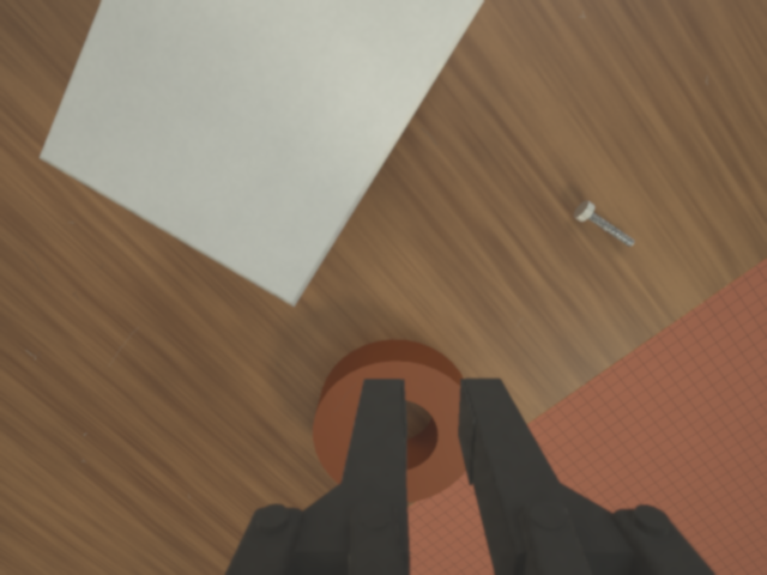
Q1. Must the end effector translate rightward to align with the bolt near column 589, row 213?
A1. Yep.

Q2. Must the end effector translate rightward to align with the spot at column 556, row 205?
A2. Yep.

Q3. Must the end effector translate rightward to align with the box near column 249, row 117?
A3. Nope.

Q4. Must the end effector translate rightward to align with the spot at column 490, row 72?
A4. Yep.

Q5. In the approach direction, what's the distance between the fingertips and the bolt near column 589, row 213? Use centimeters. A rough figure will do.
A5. Roughly 6cm.

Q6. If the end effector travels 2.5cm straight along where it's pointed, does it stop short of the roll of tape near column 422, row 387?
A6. Yep.

